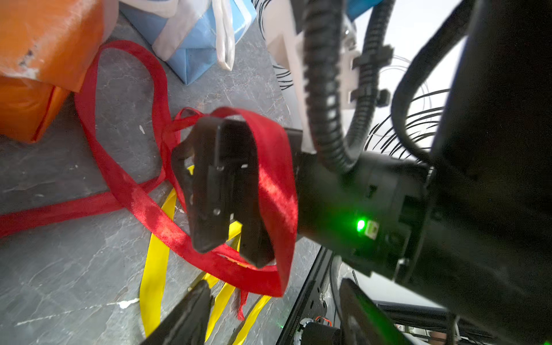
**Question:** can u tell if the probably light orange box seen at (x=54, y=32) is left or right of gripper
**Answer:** Hmm, left.

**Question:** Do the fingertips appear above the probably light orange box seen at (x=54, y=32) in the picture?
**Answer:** No.

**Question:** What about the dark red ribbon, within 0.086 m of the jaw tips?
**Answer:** no

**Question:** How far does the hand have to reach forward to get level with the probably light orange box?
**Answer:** That'd be 0.060 m.

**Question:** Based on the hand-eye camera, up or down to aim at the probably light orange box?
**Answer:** Shift up, then it points at the probably light orange box.

